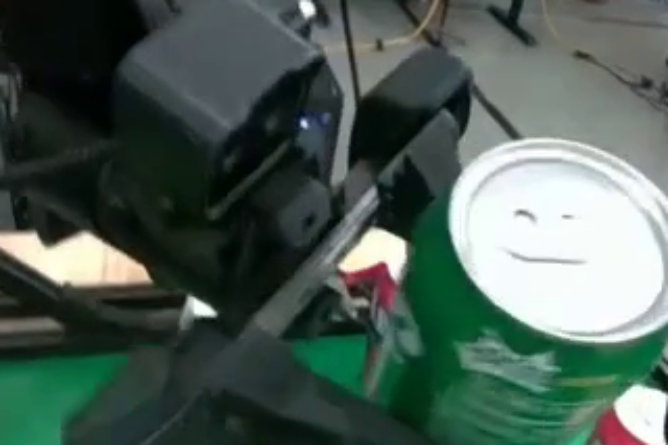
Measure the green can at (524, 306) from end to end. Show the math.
True span ≈ 8.4 cm
Edges: (417, 428), (642, 175)
Span in the image = √((642 − 417)² + (428 − 175)²) = 339 px
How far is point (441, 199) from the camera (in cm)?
15.7
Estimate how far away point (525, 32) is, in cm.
439.1
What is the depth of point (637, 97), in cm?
385.6
